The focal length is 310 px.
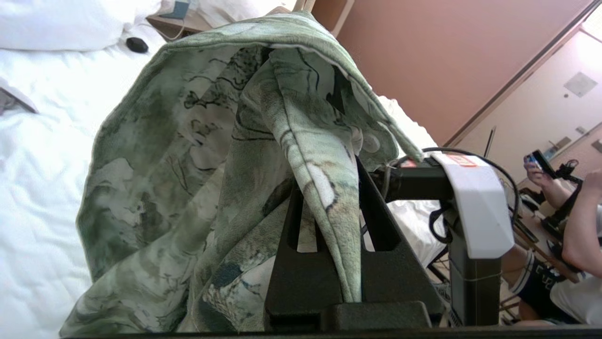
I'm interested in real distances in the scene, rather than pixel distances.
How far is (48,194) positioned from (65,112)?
22.9 centimetres

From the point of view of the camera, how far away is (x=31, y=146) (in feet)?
1.82

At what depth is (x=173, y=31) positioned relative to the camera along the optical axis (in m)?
1.43

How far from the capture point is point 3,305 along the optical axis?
1.250 feet

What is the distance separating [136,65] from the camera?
0.88 m

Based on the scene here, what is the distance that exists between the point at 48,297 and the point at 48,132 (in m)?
0.35

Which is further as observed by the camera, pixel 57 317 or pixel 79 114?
pixel 79 114

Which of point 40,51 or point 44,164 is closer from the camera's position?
point 44,164

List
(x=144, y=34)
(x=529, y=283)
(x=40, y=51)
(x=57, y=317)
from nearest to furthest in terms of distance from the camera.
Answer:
(x=57, y=317)
(x=40, y=51)
(x=144, y=34)
(x=529, y=283)

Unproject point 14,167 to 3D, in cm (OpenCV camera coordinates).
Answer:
(-48.9, -1.0, 51.1)

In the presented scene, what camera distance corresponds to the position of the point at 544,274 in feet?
4.86

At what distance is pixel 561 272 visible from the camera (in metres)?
1.31

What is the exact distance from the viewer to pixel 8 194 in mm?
478

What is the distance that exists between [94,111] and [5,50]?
0.24 m

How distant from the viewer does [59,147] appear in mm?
579

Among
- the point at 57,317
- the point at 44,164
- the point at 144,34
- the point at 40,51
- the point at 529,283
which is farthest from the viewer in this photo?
the point at 529,283

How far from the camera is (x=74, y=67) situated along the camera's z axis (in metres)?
0.75

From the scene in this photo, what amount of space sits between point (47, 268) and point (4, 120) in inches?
13.08

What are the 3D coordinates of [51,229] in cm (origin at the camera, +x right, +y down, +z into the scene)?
(-39.5, 8.6, 47.3)

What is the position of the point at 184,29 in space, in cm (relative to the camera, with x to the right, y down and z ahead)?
(-57.7, -69.8, 146.6)

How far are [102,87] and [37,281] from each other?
0.51 metres

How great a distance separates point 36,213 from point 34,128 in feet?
0.68

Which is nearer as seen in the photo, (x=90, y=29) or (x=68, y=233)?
(x=68, y=233)
